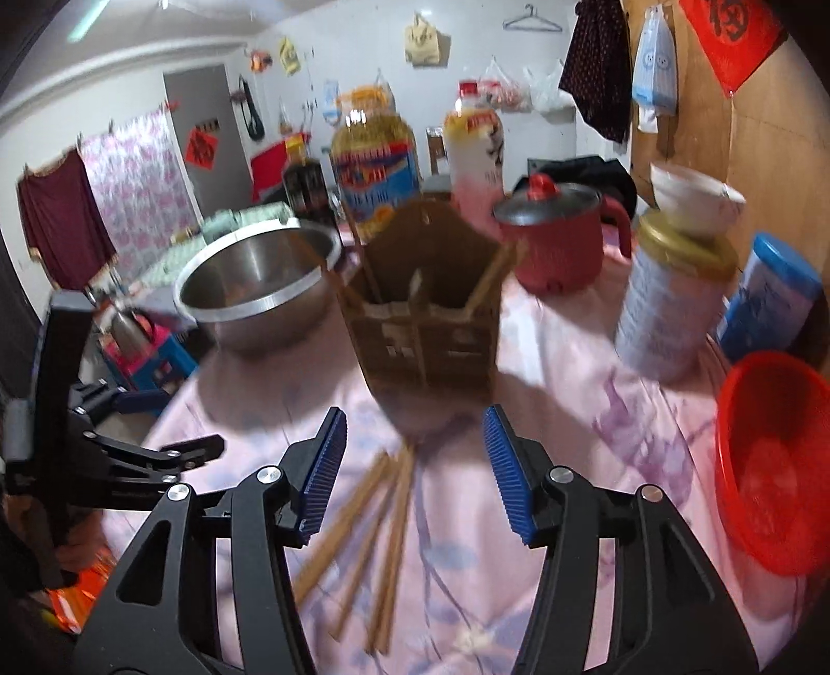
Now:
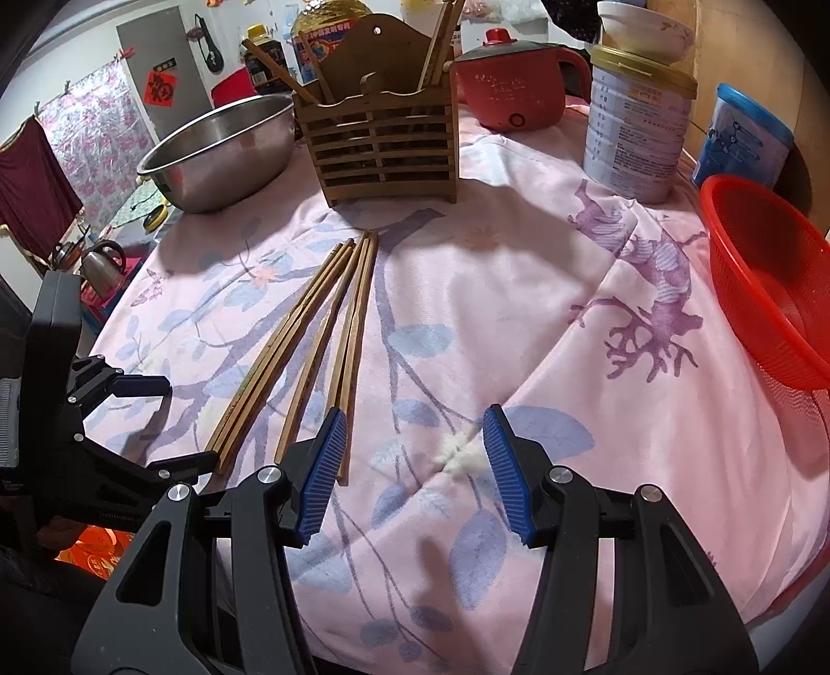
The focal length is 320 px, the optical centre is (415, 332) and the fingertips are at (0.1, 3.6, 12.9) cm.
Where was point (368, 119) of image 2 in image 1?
[412, 329]
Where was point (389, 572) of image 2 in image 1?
out of view
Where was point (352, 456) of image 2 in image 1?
[392, 636]
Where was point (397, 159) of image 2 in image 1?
[439, 362]
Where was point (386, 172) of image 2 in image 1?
[427, 372]
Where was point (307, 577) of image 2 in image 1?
out of view
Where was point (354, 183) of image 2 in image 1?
[396, 379]
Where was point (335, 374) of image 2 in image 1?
[380, 577]
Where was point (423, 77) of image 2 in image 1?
[472, 304]
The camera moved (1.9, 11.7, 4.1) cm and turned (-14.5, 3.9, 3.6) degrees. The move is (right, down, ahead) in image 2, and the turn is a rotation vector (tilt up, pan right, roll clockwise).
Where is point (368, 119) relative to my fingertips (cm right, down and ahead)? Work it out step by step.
Same point in image 1: (412, 329)
Lens distortion: too large to triangulate
Depth: about 23.4 cm
Right of the camera: about -4.2 cm
Down from the camera: about -18.8 cm
From the fingertips = (right, down, depth) - fingertips = (-4.2, -18.8, 23.4) - (0.1, 3.6, 12.9) = (-4.3, -22.4, 10.5) cm
Between the fingers? no
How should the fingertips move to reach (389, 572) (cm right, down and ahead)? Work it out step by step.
Same point in image 1: out of view, so can't triangulate
Depth: about 12.5 cm
Right of the camera: about -1.3 cm
Down from the camera: about 11.8 cm
From the fingertips = (right, down, depth) - fingertips = (-1.3, 11.8, 12.5) - (0.1, 3.6, 12.9) = (-1.4, 8.2, -0.4) cm
Between the fingers? no
